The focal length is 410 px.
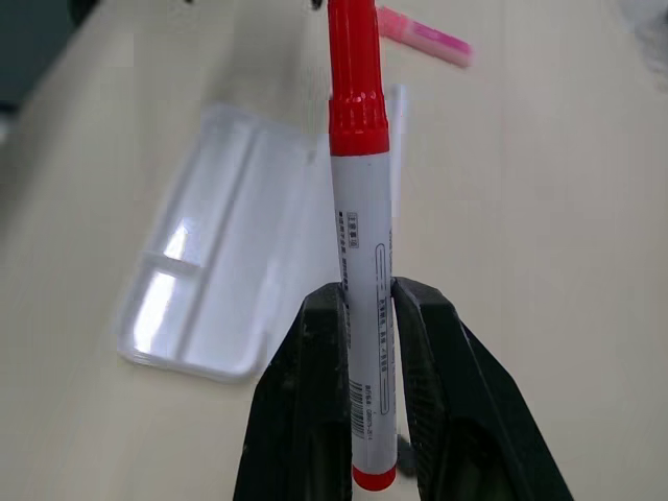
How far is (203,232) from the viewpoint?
0.967ft

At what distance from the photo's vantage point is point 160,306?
0.267m

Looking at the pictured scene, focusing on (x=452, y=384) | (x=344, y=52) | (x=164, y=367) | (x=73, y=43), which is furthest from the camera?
(x=73, y=43)

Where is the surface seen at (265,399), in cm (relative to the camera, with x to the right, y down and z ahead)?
(-1.0, 2.3, 6.4)

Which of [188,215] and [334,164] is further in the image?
[188,215]

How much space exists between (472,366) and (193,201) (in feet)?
0.894

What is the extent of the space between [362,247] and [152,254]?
0.738ft

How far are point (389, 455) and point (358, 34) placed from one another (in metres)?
0.107

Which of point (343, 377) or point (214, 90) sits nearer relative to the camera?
point (343, 377)

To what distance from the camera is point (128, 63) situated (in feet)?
1.130

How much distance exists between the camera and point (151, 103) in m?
0.331

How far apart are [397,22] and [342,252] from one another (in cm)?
41.2

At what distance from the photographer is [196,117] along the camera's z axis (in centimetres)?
33.5

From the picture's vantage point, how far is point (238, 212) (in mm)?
308

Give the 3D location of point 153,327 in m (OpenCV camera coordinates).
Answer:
(-0.111, 0.050, 0.260)

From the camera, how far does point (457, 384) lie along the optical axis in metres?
0.063

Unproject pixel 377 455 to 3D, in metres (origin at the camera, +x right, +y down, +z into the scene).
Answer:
(0.013, 0.057, 0.112)

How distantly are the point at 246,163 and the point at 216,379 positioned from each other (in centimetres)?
16.7

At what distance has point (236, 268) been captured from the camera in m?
0.290

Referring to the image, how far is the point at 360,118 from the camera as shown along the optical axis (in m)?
0.087

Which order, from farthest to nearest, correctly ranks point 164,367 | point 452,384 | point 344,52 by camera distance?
point 164,367
point 344,52
point 452,384

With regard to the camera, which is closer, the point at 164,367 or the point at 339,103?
the point at 339,103

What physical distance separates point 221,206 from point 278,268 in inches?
2.52
